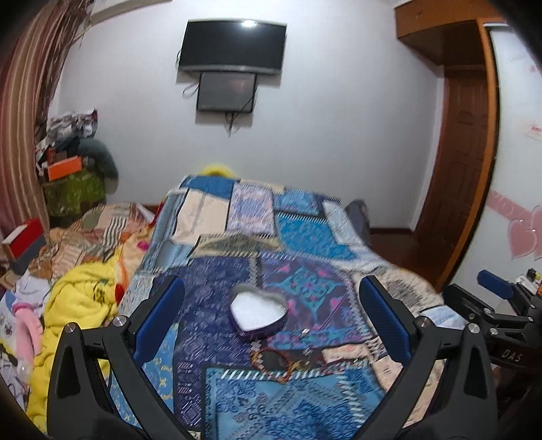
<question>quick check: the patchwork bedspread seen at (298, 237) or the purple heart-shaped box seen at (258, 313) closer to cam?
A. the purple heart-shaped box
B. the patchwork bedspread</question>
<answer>A</answer>
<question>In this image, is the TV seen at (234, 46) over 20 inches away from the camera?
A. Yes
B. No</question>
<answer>A</answer>
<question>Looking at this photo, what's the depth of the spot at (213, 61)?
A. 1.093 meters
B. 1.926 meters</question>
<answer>A</answer>
